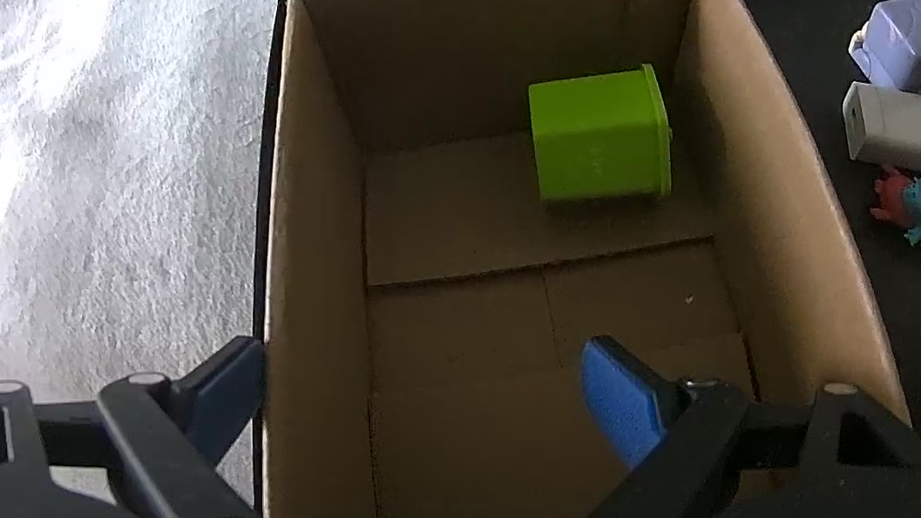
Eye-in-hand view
which way does the green cube at (598, 142) need to move to get to the cardboard box at (310, 222)? left or right? Answer: Left
Which vertical direction in the frame gets the cardboard box at (310, 222) over to the green cube at (598, 142)? Answer: Up
Does the green cube at (598, 142) come in narrower than 3.3 in? Reply YES or NO. Answer: YES
